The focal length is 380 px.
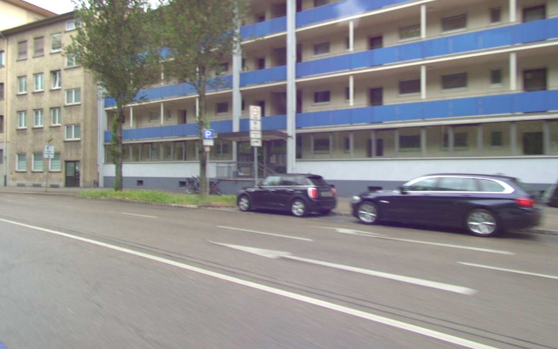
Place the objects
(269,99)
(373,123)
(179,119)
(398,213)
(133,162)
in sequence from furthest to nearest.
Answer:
(133,162) → (179,119) → (269,99) → (373,123) → (398,213)

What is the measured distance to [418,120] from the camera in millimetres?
17539

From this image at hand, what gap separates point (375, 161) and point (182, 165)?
1303cm

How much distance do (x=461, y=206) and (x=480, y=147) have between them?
747 cm

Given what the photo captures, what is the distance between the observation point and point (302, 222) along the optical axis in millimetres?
11275

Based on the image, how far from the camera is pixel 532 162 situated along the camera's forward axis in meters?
13.9

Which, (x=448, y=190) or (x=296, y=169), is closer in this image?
(x=448, y=190)

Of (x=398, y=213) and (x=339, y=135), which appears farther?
(x=339, y=135)

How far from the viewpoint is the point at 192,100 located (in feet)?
82.5

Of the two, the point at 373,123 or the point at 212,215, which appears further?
the point at 373,123

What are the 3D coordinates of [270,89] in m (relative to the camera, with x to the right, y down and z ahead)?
(-0.45, -4.72, 21.46)

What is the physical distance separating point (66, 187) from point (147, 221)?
73.9 feet

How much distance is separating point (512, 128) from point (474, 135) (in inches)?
58.4

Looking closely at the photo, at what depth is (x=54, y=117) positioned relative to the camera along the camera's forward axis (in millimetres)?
30789

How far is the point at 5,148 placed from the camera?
109 ft

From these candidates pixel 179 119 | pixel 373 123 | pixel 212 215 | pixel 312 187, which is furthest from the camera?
pixel 179 119

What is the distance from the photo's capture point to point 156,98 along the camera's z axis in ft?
86.3

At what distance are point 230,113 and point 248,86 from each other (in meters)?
3.07

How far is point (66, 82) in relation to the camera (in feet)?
97.6

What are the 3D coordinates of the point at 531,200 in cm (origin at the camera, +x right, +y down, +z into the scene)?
(560, 56, 816)

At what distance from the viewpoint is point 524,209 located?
26.6ft

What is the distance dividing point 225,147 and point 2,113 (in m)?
21.7

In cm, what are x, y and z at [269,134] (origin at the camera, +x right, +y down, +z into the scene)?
(-45, -195, 1875)
